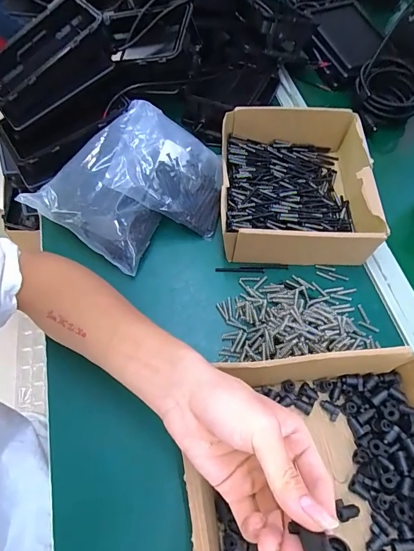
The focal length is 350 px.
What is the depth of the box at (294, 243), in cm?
47.4
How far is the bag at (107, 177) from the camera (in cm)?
46.1
